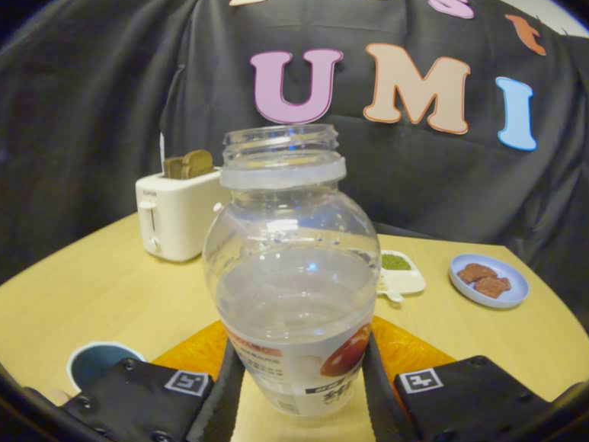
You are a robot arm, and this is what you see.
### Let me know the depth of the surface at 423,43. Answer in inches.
19.5 inches

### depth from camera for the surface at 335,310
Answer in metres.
0.075 metres

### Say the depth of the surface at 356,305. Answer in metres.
0.078 metres

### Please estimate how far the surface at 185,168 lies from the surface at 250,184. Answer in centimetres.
43.6 centimetres

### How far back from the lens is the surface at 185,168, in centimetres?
44.8 centimetres

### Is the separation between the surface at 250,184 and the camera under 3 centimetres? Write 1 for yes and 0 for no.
0

